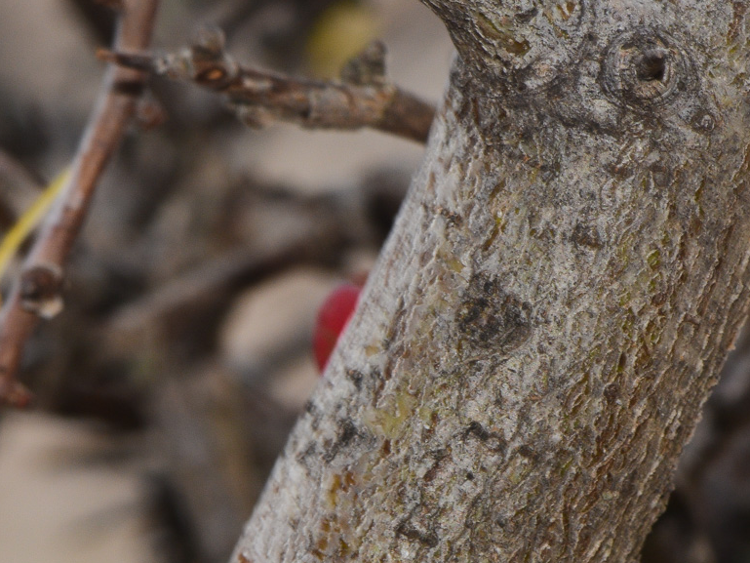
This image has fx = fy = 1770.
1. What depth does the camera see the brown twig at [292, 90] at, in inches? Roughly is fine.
Around 6 in
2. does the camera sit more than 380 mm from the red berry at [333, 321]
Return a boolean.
False
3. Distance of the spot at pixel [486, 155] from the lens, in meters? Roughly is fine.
Around 0.13 m
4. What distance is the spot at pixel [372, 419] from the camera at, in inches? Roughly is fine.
Around 5 in
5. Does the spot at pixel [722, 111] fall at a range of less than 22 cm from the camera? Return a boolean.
True
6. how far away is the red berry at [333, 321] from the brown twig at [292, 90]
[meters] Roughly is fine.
Around 0.02 m
